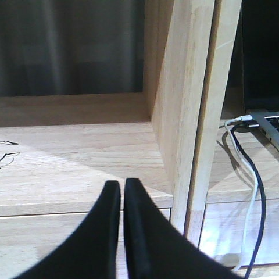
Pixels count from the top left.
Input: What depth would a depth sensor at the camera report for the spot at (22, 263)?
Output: 36.6 centimeters.
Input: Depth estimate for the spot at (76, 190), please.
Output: 33.8 centimeters.
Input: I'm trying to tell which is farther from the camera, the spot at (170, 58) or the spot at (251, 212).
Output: The spot at (251, 212).
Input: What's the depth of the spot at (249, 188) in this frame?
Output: 35.5 centimeters.
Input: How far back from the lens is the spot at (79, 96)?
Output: 57.8 centimeters.
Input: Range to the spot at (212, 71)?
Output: 26.1 centimeters.
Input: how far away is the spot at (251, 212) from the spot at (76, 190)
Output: 21.9 centimeters.
